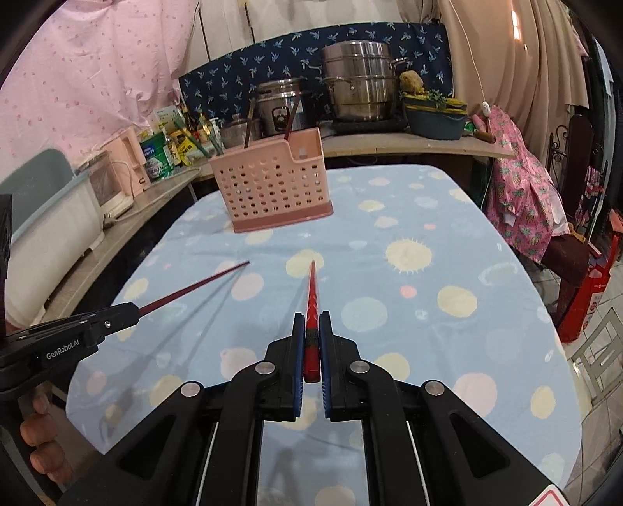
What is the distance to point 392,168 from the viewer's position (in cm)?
55.3

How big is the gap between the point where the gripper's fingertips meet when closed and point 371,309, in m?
0.14

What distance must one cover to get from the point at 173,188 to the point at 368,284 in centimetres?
57.0

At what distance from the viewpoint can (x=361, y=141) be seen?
2.267 ft

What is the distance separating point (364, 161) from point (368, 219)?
0.40 meters

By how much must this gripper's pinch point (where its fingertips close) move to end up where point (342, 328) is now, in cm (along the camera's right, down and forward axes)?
(2.9, 3.2, 11.0)

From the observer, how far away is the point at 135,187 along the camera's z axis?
65.8cm

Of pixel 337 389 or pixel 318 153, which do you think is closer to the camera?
pixel 337 389

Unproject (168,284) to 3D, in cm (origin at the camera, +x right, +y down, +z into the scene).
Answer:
(-24.1, 3.9, 35.0)

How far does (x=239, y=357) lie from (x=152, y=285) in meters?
0.25

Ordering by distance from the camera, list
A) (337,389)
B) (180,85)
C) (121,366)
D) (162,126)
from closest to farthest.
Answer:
(337,389), (121,366), (162,126), (180,85)

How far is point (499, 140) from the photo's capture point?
637 millimetres

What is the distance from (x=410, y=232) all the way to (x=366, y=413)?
0.32 metres

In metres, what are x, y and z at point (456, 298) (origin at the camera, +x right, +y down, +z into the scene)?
(0.159, 0.041, 0.231)

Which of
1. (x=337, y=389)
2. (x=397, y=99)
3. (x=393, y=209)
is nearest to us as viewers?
(x=337, y=389)

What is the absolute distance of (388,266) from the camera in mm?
293

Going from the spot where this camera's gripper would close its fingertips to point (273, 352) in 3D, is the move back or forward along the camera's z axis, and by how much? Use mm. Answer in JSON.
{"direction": "back", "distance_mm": 41}

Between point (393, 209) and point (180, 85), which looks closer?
point (393, 209)

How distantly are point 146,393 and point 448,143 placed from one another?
93.6cm

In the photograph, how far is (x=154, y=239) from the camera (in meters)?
0.67

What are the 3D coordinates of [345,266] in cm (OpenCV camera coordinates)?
(4.1, 0.6, 30.8)

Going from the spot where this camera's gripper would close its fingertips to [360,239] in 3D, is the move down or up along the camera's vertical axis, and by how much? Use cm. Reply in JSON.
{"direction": "up", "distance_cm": 6.8}

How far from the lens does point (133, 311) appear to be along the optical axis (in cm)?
15.3

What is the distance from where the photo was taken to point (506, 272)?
238 mm

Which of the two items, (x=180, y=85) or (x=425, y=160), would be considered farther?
(x=180, y=85)

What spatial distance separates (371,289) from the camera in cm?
26.9

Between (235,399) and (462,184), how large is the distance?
967mm
